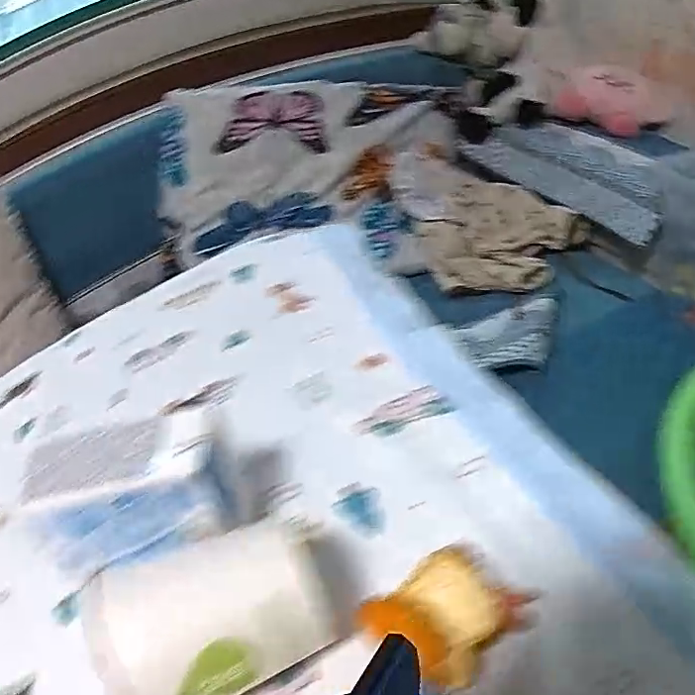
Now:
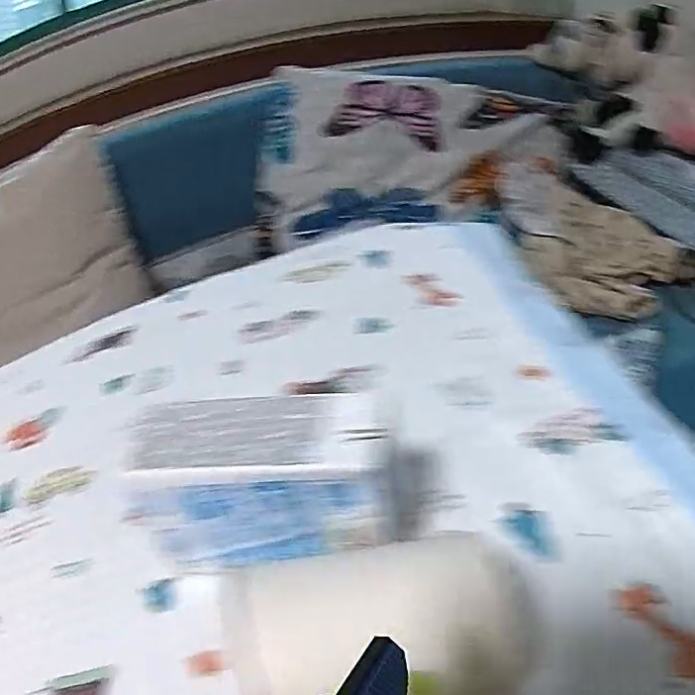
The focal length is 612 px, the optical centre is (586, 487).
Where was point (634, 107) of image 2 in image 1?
[516, 82]
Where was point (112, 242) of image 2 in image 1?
[26, 288]
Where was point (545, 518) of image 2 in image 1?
[375, 495]
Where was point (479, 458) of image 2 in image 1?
[321, 449]
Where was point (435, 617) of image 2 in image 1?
[246, 596]
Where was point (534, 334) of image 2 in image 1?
[378, 325]
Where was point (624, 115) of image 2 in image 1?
[507, 91]
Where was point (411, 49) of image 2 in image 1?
[300, 53]
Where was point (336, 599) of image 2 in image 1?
[169, 590]
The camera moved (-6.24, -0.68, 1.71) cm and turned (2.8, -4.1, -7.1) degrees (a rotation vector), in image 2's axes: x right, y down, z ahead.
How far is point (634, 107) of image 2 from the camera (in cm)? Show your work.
In image 1: (516, 82)
Lens distortion: too large to triangulate
Depth ≈ 103.9 cm
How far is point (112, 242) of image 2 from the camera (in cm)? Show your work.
In image 1: (26, 288)
Lens distortion: too large to triangulate
Depth ≈ 73.5 cm
